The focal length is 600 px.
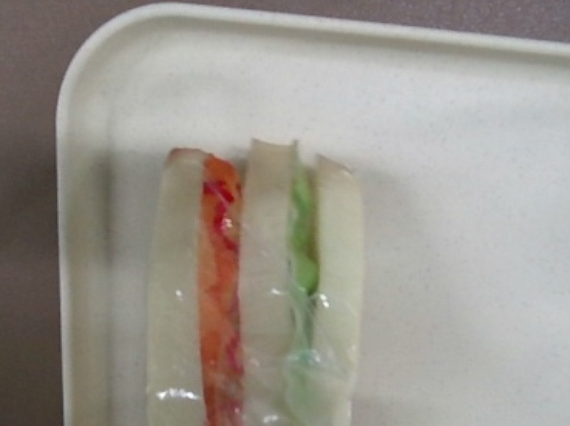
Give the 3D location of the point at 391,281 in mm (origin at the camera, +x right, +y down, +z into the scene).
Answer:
(34, 22, 187)

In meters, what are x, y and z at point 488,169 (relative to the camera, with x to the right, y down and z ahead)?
(0.062, -0.013, 0.181)

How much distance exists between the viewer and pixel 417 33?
17.4cm

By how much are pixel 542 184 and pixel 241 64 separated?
0.097 metres

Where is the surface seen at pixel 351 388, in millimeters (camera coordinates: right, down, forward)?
(14, 38, 126)

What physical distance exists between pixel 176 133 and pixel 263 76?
0.101 feet

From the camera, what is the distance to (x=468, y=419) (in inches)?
7.59

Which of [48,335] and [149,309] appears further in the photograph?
[48,335]

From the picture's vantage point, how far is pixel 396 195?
183 mm

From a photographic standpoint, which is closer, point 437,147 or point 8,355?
point 437,147

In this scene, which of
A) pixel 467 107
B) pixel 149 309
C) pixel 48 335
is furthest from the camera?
pixel 48 335

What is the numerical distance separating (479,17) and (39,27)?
0.417 ft

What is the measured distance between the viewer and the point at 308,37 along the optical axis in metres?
0.178

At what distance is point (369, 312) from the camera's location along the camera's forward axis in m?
0.189

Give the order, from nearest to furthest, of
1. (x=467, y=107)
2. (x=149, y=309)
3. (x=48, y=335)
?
(x=149, y=309)
(x=467, y=107)
(x=48, y=335)

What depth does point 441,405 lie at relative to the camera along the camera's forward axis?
0.192m

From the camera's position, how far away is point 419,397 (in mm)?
192

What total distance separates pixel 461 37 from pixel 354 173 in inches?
1.91

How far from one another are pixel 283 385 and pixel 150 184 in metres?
0.089

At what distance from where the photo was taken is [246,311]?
0.129m

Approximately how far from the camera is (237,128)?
18.3 cm

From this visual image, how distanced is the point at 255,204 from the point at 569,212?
0.102m

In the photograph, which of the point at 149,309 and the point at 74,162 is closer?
the point at 149,309
